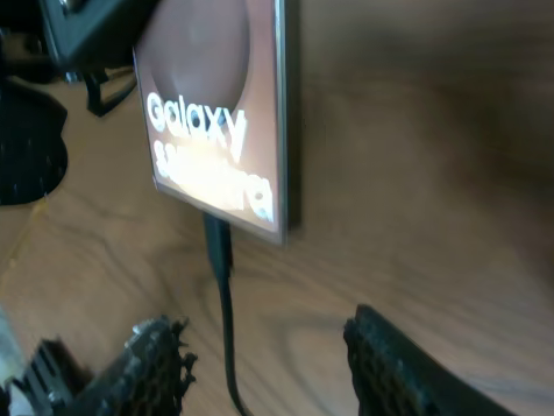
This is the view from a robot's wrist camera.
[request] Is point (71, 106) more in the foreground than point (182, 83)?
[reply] no
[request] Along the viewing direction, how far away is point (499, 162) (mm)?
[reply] approximately 256 mm
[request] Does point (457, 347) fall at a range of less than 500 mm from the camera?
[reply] yes
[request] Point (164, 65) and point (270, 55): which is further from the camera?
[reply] point (164, 65)
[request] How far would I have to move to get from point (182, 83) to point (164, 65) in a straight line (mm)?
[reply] approximately 10 mm
